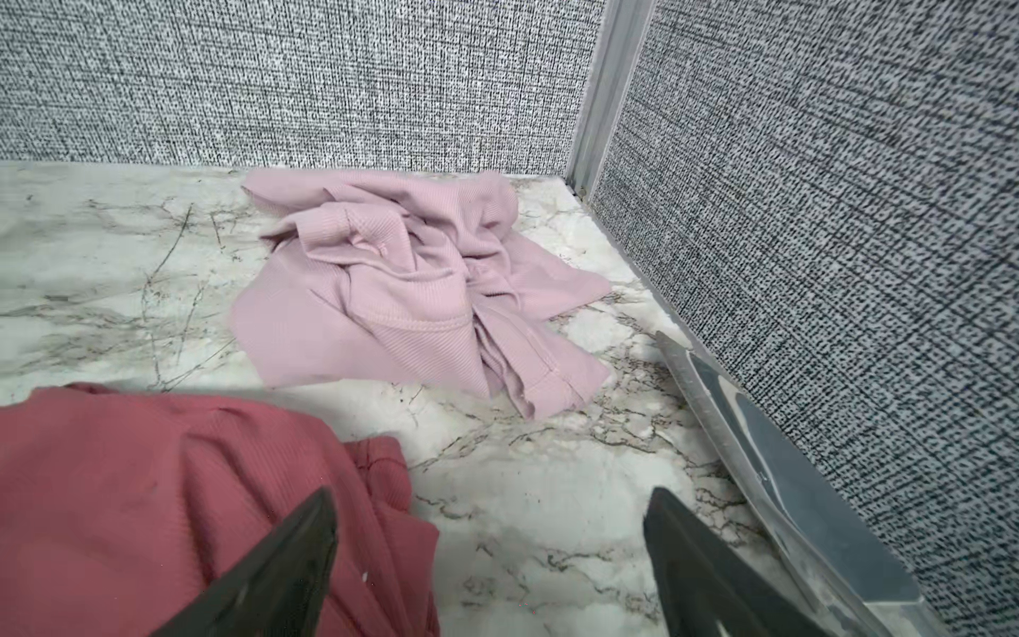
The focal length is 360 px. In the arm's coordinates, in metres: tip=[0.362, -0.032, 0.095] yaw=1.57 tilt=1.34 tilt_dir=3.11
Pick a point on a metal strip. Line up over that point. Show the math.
Metal strip: pixel (773, 468)
Going straight down, the gripper lands at: (466, 601)
Error right in the picture: about 0.162 m
Error up in the picture: about 0.052 m
Picture right, in the arm's axes = (cos(yaw), sin(yaw)) = (cos(1.57), sin(1.57)) = (0.001, 1.000)
Picture up, in the arm's axes = (-sin(yaw), cos(yaw)) = (-1.000, 0.001)
Move = error right * picture right + error up * picture up = 0.162 * (0.001, 1.000) + 0.052 * (-1.000, 0.001) = (-0.052, 0.162) m
New position = tip + move = (0.362, -0.032) + (-0.052, 0.162) = (0.310, 0.130) m
Distance to move = sqrt((-0.052)^2 + 0.162^2) = 0.170 m
Lined up before the move (within 0.02 m)? 0.170 >= 0.02, so no
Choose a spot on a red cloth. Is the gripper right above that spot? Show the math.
Red cloth: pixel (138, 497)
Going straight down, the gripper lands at: (466, 601)
Error right in the picture: about -0.116 m
Error up in the picture: about 0.015 m
Picture right, in the arm's axes = (cos(yaw), sin(yaw)) = (cos(1.57), sin(1.57)) = (0.001, 1.000)
Picture up, in the arm's axes = (-sin(yaw), cos(yaw)) = (-1.000, 0.001)
Move = error right * picture right + error up * picture up = -0.116 * (0.001, 1.000) + 0.015 * (-1.000, 0.001) = (-0.015, -0.116) m
New position = tip + move = (0.362, -0.032) + (-0.015, -0.116) = (0.347, -0.148) m
Distance to move = sqrt((-0.015)^2 + (-0.116)^2) = 0.117 m
Lined up (within 0.02 m)? 0.117 >= 0.02, so no
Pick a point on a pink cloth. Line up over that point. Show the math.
Pink cloth: pixel (397, 287)
Going straight down, the gripper lands at: (466, 601)
Error right in the picture: about -0.044 m
Error up in the picture: about 0.097 m
Picture right, in the arm's axes = (cos(yaw), sin(yaw)) = (cos(1.57), sin(1.57)) = (0.001, 1.000)
Picture up, in the arm's axes = (-sin(yaw), cos(yaw)) = (-1.000, 0.001)
Move = error right * picture right + error up * picture up = -0.044 * (0.001, 1.000) + 0.097 * (-1.000, 0.001) = (-0.097, -0.044) m
New position = tip + move = (0.362, -0.032) + (-0.097, -0.044) = (0.265, -0.076) m
Distance to move = sqrt((-0.097)^2 + (-0.044)^2) = 0.107 m
Lined up before the move (within 0.02 m)? 0.107 >= 0.02, so no
